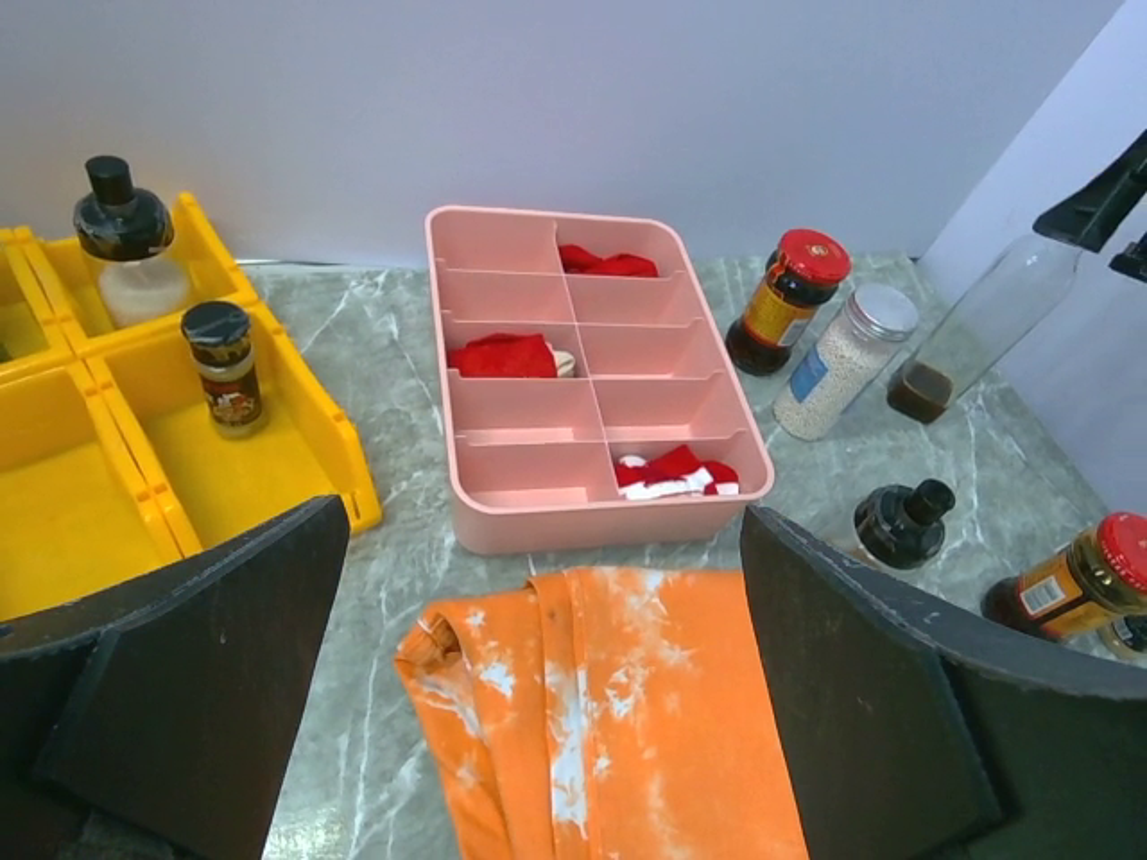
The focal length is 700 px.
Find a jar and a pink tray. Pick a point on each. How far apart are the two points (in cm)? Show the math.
Jar: at (810, 264), depth ~ 59.6 cm
Pink tray: at (556, 421), depth ~ 58.4 cm
Offset across the image ~ 25.5 cm
Depth offset = 59.6 - 58.4 = 1.2 cm
Straight-line distance = sqrt(offset across the image**2 + depth offset**2) = sqrt(25.5**2 + 1.2**2) = 25.5 cm
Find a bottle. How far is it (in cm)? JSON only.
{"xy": [120, 219], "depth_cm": 47.1}
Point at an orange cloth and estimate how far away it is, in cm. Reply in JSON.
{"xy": [595, 712], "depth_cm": 43.5}
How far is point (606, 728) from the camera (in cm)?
43.3
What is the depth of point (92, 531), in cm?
46.0
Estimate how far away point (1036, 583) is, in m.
0.54
